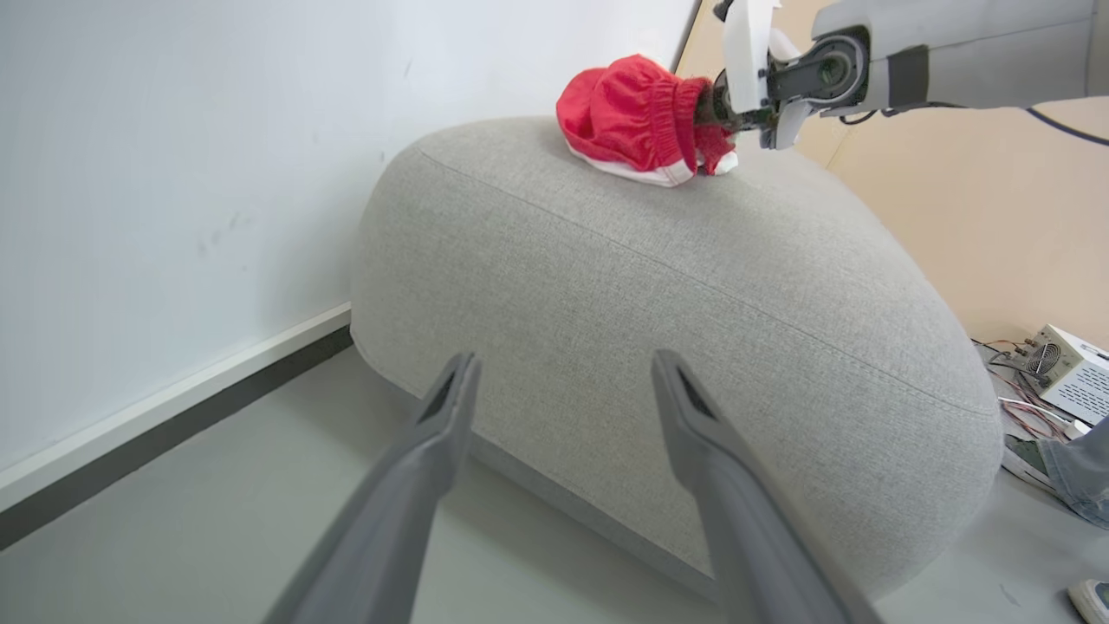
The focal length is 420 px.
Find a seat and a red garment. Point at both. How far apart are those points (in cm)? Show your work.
Seat: pixel (694, 303), depth ~ 29.1 cm
Red garment: pixel (628, 118), depth ~ 33.0 cm
Gap across the image ~ 15.3 cm
Depth gap = 33.0 - 29.1 = 3.9 cm
Total distance = sqrt(gap across the image**2 + depth gap**2) = sqrt(15.3**2 + 3.9**2) = 15.8 cm
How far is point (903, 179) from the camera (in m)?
1.180
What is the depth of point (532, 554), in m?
0.426
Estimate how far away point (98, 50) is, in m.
0.241
